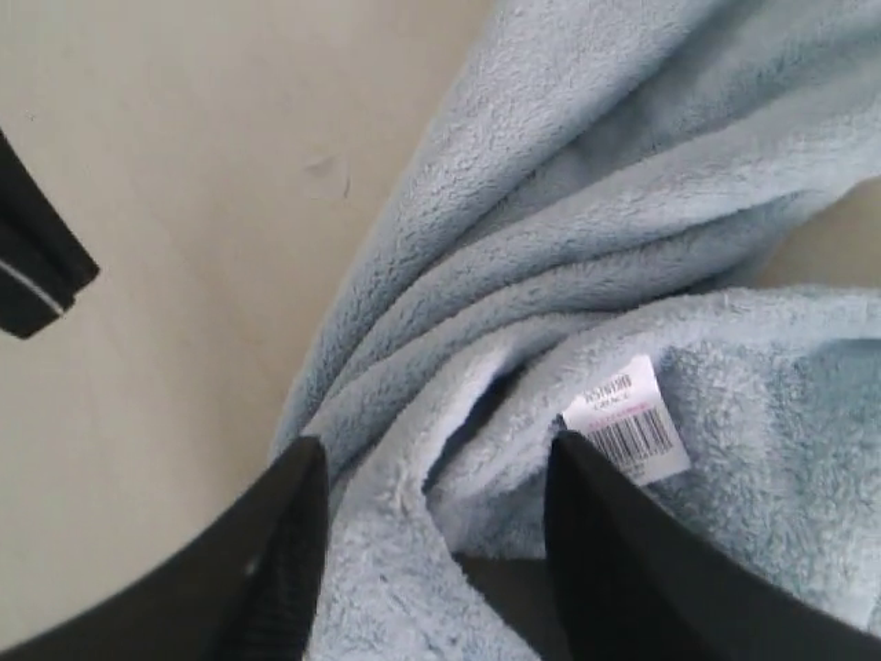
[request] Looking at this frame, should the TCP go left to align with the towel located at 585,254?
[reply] No.
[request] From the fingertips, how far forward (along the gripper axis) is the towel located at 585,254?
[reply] 0.095 m.
